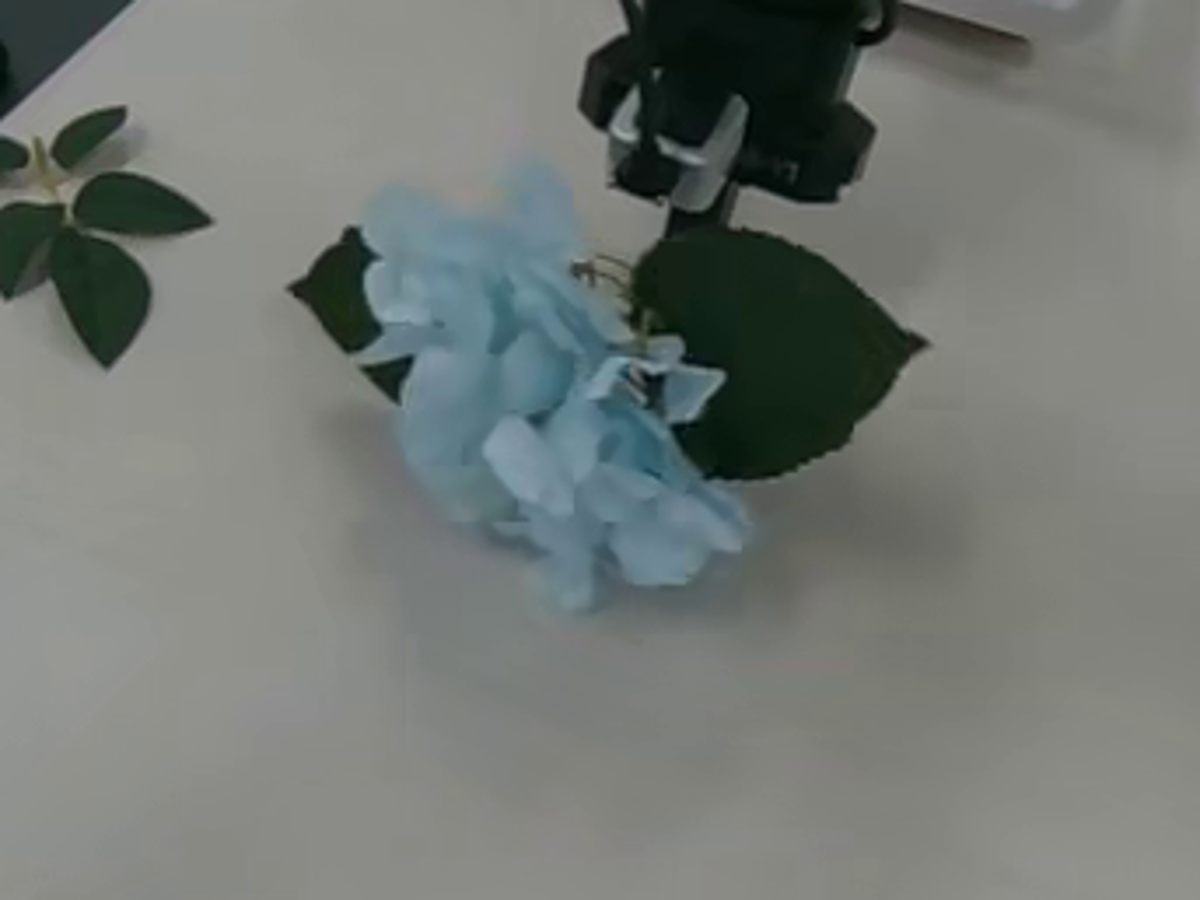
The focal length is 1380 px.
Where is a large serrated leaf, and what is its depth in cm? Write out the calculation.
Pixel: (799, 358)
Opposite edges: (642, 265), (848, 433)
Size in pixels = √((848 - 642)² + (433 - 265)²) = 266 px
Real size ≈ 8.7 cm
Distance = focal length · real size / size in pixels = 1380 · 8.7 / 266 = 45.1 cm
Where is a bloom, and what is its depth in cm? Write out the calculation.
Pixel: (512, 397)
Opposite edges: (382, 202), (693, 576)
Size in pixels = √((693 - 382)² + (576 - 202)²) = 486 px
Real size ≈ 16.4 cm
Distance = focal length · real size / size in pixels = 1380 · 16.4 / 486 = 46.6 cm
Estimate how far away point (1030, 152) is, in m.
0.706
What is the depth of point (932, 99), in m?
0.725
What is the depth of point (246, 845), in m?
0.431
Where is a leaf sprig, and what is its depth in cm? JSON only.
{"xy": [99, 288], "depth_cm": 56.5}
